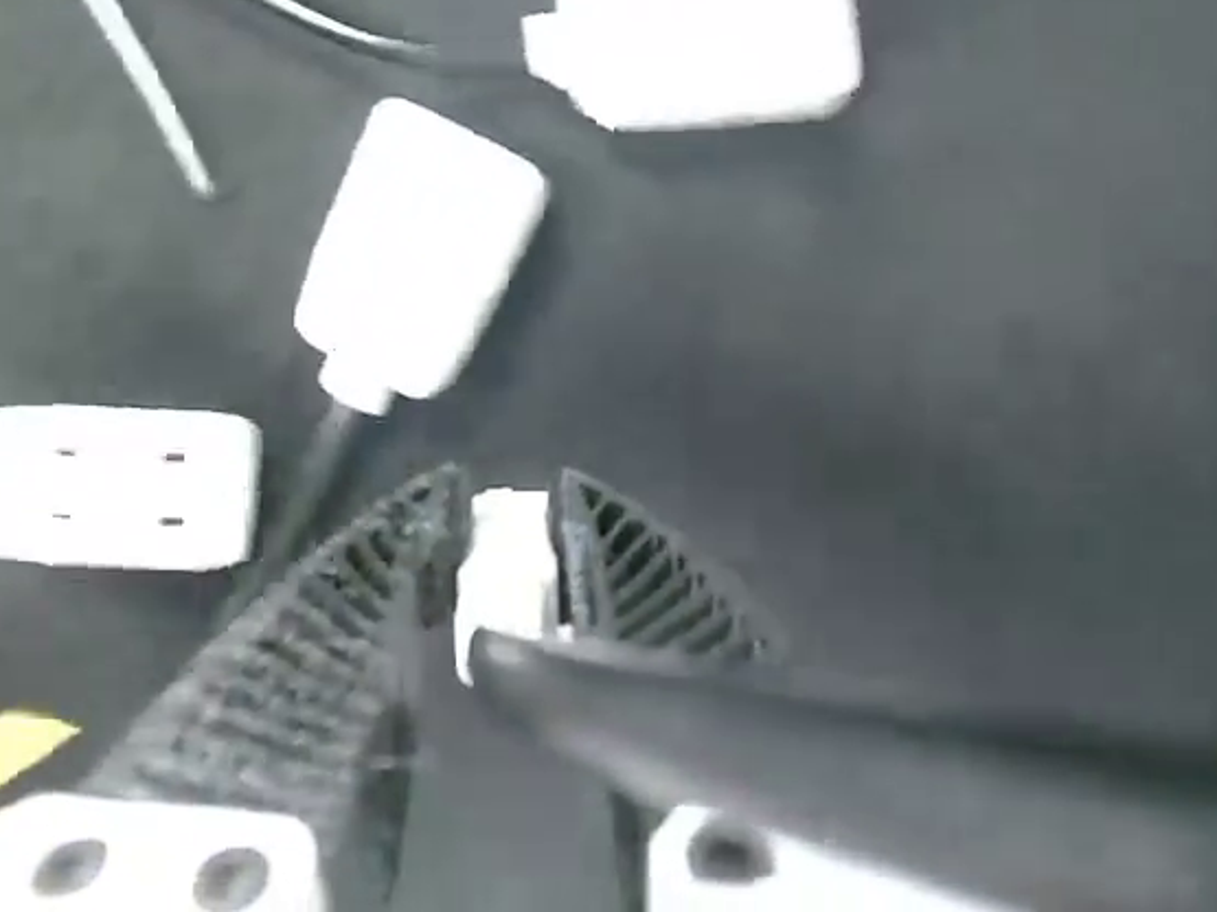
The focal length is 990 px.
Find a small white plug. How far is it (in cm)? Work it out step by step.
Location: (507, 582)
Opposite edges: (457, 585), (555, 585)
Size in the image = 555 - 457 = 98 px
True size ~ 1.2 cm
Distance from the camera = focal length * true size / size in the image = 990 * 1.2 / 98 = 12.1 cm
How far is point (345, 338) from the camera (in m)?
0.188
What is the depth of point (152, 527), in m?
0.188
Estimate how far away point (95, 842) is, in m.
0.074
